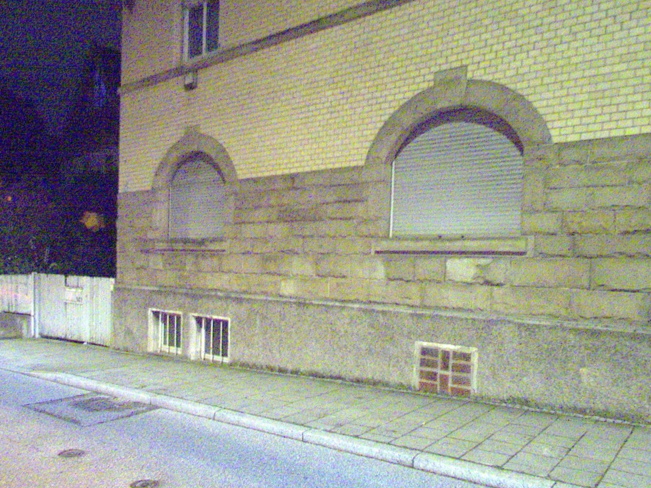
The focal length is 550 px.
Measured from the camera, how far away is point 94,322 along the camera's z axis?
11164 millimetres

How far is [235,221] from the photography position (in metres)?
8.69

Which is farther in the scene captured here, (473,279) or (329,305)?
(329,305)

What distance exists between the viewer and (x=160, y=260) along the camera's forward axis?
977 cm

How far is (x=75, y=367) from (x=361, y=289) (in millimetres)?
4928

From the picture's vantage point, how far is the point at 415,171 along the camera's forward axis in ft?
23.4

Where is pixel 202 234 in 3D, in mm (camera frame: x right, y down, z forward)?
(-2149, -163, 9491)

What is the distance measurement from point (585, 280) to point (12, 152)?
4372cm

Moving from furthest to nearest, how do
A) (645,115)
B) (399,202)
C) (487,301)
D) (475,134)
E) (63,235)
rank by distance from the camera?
(63,235), (399,202), (475,134), (487,301), (645,115)

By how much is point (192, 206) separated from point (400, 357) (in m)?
4.79

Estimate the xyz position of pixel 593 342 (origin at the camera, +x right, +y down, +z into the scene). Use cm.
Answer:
(259, 94, 557)

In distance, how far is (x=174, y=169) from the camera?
389 inches

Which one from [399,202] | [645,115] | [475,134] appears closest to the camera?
[645,115]

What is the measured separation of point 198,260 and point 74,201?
1553 cm

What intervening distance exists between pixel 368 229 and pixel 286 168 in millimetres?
1680

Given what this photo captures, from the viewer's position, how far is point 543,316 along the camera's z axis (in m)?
5.93

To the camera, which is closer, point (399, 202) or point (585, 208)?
point (585, 208)

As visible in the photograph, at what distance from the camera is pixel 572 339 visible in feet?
18.6

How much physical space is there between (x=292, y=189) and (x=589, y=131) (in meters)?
3.82

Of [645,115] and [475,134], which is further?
[475,134]

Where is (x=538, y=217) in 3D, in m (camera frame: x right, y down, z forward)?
(2.20, -0.27, 6.00)

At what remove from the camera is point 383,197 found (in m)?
7.14

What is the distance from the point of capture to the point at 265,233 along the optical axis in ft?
27.2
